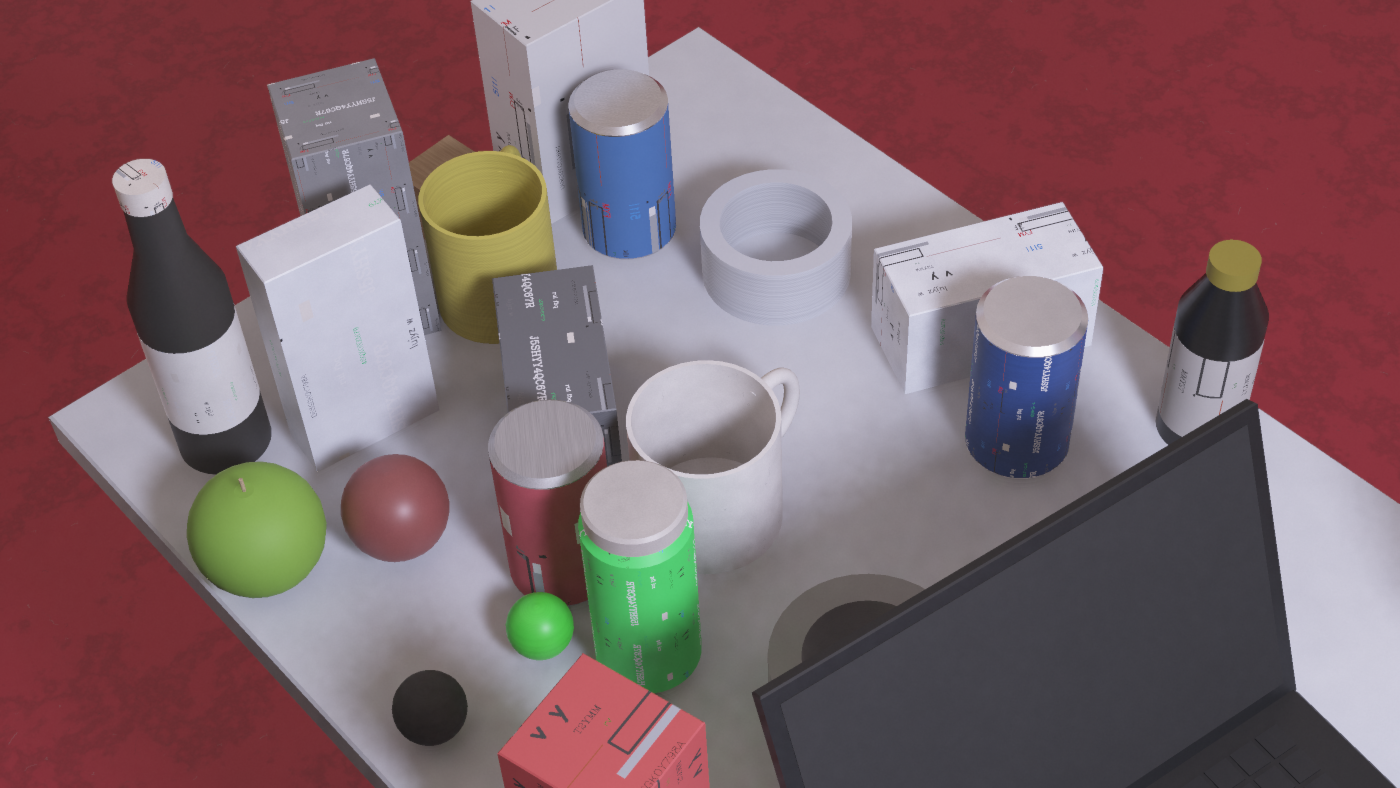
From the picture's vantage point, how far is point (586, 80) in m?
1.38

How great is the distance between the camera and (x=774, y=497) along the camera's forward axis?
1239mm

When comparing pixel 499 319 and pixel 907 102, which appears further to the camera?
pixel 907 102

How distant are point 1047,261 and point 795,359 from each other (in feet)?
0.58

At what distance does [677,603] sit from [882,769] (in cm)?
16.9

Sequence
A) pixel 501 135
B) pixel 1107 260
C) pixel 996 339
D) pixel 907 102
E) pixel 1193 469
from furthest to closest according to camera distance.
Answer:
pixel 907 102, pixel 1107 260, pixel 501 135, pixel 996 339, pixel 1193 469

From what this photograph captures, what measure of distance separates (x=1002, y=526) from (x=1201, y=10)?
1.86 meters

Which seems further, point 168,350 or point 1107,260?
point 1107,260

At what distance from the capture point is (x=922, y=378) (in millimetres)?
1337

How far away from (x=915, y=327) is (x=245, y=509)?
1.396 ft

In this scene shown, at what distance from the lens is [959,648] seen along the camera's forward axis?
102.5cm

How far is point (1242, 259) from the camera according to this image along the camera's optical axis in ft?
3.95

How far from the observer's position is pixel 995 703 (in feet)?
3.45

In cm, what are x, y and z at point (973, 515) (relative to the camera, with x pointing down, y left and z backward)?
(7.5, -16.9, -127.7)

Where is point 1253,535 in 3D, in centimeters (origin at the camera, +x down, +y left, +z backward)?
(7.6, -29.8, -111.0)

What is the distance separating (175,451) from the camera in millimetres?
1336

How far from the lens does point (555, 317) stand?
4.219 ft
